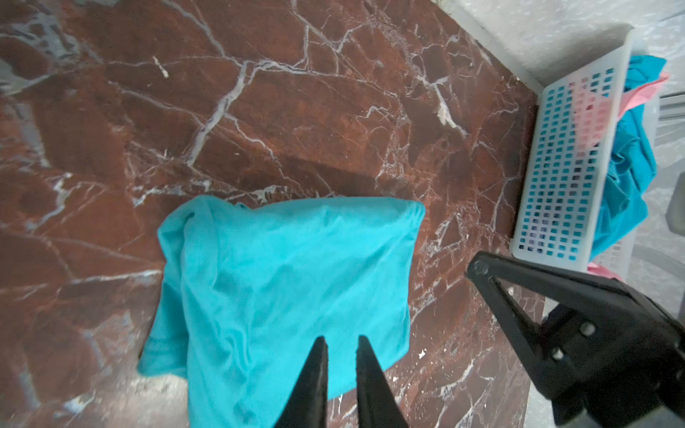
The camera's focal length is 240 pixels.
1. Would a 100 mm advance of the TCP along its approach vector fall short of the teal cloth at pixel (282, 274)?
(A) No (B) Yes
(A)
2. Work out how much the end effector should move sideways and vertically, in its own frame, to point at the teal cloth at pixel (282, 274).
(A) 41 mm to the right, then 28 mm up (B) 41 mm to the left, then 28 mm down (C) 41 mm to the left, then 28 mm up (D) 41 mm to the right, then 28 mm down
(B)
